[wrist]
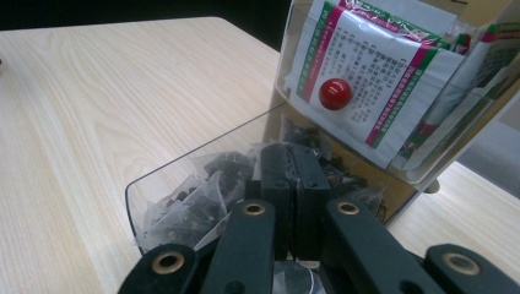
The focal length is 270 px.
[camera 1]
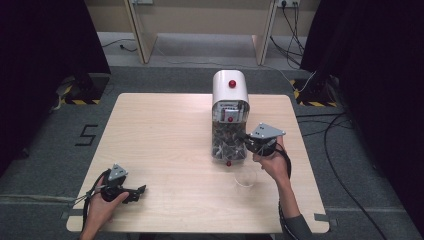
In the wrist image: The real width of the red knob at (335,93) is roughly 1.7 centimetres.
